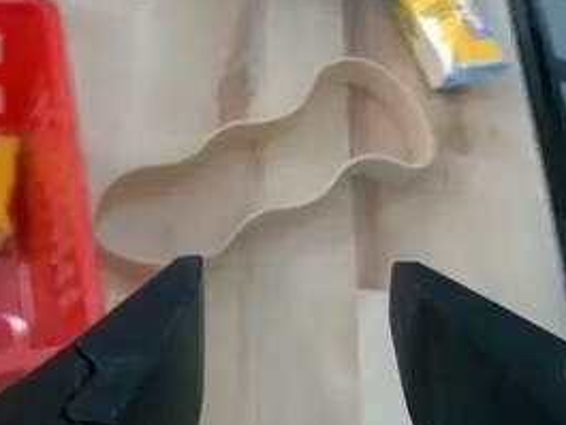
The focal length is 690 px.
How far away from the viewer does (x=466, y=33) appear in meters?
0.311

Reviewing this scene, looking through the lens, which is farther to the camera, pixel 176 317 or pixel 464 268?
pixel 464 268

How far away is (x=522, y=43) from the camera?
35.3cm

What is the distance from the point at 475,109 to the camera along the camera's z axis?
323 millimetres

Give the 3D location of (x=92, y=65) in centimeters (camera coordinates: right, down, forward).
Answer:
(-7.5, -5.8, 26.6)

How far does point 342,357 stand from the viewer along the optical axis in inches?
9.74

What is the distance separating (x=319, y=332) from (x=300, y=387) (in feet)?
0.070

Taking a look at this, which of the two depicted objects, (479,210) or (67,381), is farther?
(479,210)

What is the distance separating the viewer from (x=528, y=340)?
79 millimetres

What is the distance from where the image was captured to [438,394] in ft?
0.295

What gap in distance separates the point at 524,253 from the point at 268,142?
11.6 centimetres

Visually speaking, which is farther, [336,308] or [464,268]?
[464,268]

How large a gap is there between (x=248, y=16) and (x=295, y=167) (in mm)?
78

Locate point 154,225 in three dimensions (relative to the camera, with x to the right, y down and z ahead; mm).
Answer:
(-46, 4, 246)

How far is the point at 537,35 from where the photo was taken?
359mm

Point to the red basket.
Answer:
(48,216)

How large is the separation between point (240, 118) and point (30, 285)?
107 millimetres

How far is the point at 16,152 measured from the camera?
22.4cm
